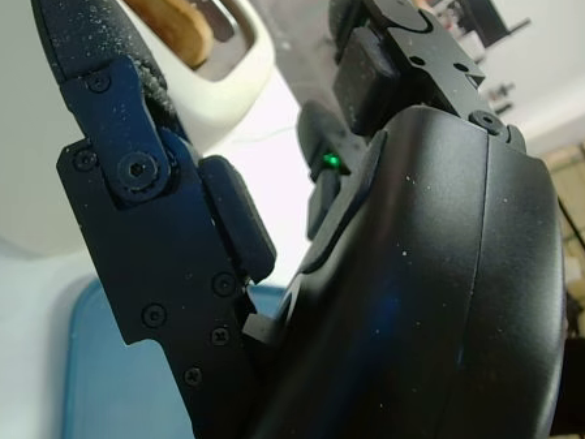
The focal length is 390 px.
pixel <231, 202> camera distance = 7 centimetres.
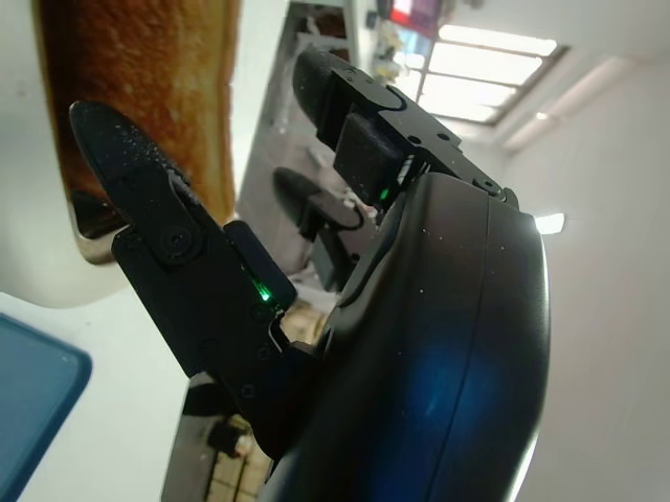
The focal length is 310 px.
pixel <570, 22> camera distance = 255 centimetres.
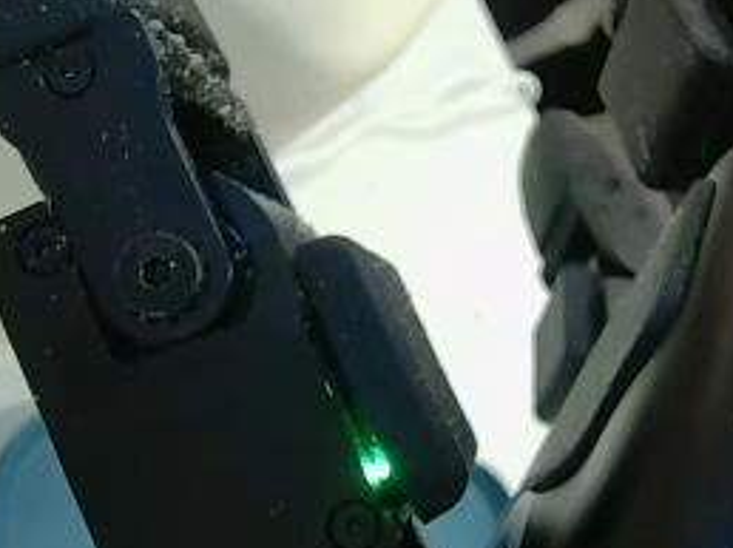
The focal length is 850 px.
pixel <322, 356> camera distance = 7 centimetres.
